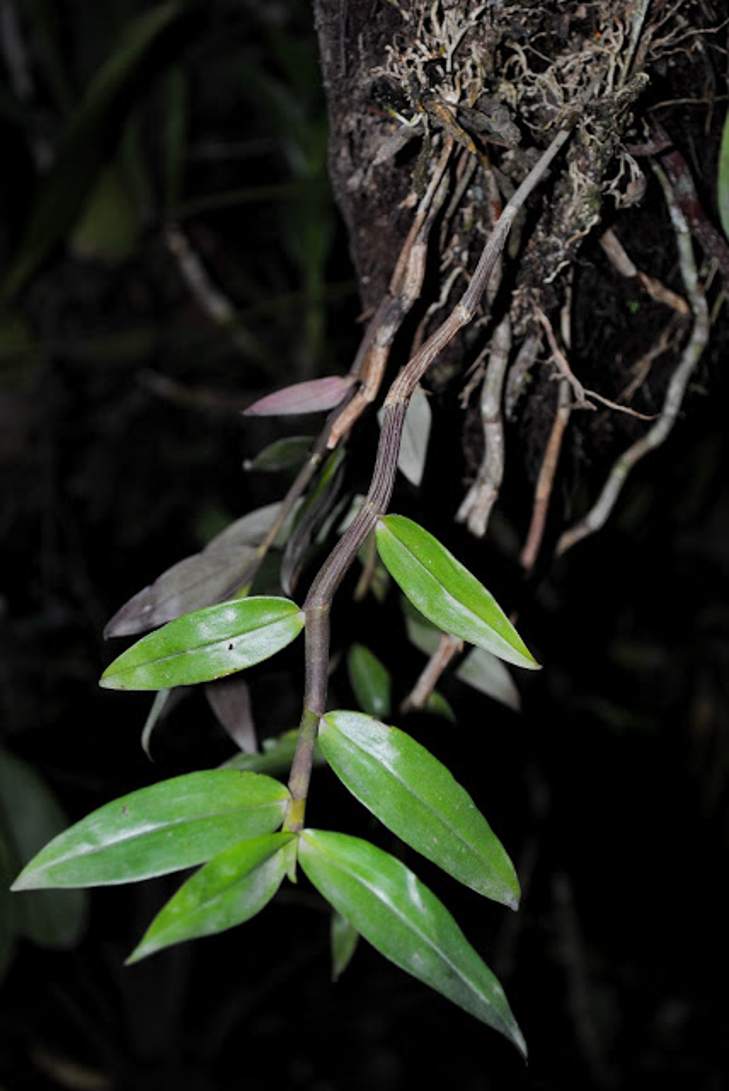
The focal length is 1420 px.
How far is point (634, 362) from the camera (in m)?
0.31
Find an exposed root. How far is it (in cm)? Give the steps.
Location: (673, 384)
Edges: (564, 551), (670, 183)
Span in the image = √((670 − 564)² + (551 − 183)²) = 383 px
True span ≈ 8.5 cm
Distance = focal length × true span / span in the image = 1420 × 8.5 / 383 = 31.5 cm
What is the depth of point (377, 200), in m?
0.29
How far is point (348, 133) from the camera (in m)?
0.28
